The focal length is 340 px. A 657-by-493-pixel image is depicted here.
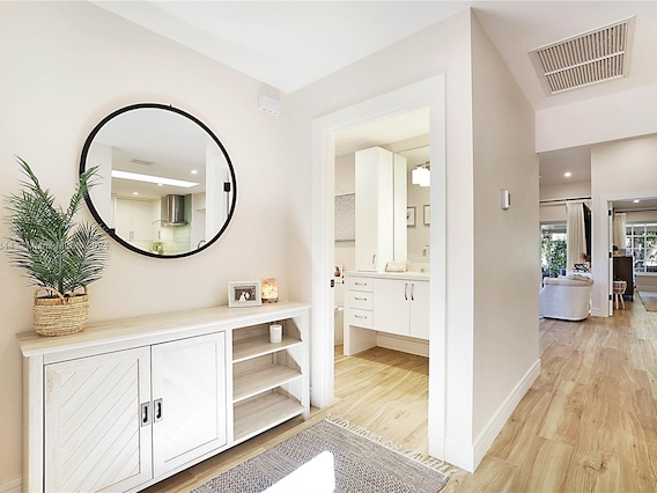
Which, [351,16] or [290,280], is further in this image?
[290,280]

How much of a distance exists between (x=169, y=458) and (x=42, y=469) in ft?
1.66

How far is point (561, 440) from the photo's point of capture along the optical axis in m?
2.06

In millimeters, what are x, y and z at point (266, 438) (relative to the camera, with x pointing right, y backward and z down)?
(-389, -2114, 1204)

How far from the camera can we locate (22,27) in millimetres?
1575

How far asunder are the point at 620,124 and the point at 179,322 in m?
3.57

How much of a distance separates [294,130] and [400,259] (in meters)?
2.05

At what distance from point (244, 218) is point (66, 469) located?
1.64 metres

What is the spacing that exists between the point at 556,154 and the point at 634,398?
4.52 metres

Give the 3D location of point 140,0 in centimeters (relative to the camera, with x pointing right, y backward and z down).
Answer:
(-99, -177, -129)

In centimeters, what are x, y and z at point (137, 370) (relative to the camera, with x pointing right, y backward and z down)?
(-89, -157, 58)

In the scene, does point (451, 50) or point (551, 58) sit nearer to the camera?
point (451, 50)

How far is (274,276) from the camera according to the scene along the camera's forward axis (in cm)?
268

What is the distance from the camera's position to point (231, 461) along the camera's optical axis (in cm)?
189

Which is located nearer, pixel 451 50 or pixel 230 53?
pixel 451 50

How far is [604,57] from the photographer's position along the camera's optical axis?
2.25 metres

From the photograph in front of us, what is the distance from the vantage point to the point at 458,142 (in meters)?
1.82

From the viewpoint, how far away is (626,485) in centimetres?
165

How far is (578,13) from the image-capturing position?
72.8 inches

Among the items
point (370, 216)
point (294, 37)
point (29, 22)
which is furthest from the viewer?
point (370, 216)

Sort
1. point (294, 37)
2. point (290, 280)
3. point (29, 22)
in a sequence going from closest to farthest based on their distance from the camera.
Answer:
point (29, 22) → point (294, 37) → point (290, 280)

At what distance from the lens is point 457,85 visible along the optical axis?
183 centimetres

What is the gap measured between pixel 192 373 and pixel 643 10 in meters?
3.13
